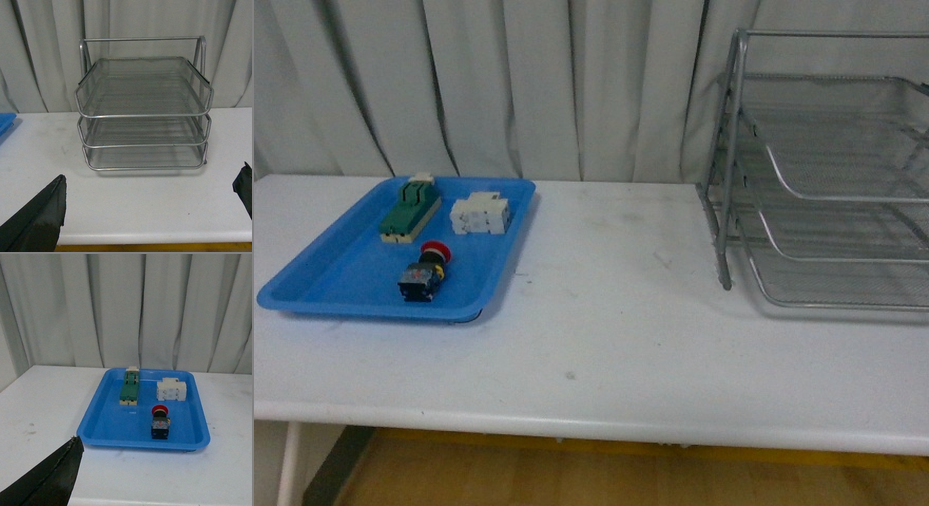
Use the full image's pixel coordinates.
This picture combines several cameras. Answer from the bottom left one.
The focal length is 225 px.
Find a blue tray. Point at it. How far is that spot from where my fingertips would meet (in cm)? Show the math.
Where the fingertips would meet: at (169, 439), depth ≈ 10.2 cm
Blue tray: at (102, 423), depth ≈ 51.9 cm
Forward = object depth − fingertip depth = 51.9 − 10.2 = 41.7 cm
Right of the fingertips ≈ -11.8 cm
Down from the fingertips ≈ 5.0 cm
Straight-line distance = √(forward² + right² + down²) = √(41.7² + (-11.8)² + 5.0²) = 43.6 cm
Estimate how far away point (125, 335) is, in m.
0.680
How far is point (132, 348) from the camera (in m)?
0.705
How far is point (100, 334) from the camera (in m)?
0.691
